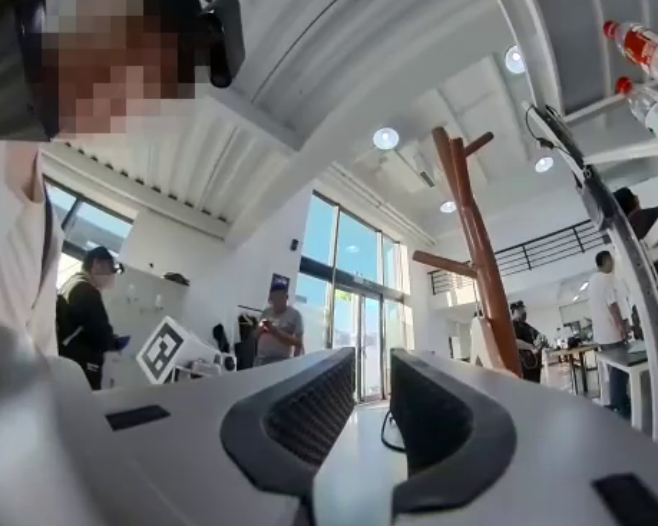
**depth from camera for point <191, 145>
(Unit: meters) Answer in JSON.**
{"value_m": 1.8}

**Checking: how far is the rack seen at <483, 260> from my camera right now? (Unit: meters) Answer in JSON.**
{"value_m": 0.2}

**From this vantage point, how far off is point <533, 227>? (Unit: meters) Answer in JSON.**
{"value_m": 4.1}

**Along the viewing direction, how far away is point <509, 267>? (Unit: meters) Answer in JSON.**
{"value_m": 4.6}

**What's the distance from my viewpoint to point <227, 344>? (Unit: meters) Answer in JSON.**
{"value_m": 2.5}

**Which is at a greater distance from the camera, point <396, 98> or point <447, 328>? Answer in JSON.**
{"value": "point <447, 328>"}

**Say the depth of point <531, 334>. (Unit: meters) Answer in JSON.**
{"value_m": 1.9}

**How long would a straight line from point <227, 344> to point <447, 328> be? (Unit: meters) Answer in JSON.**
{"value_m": 6.1}

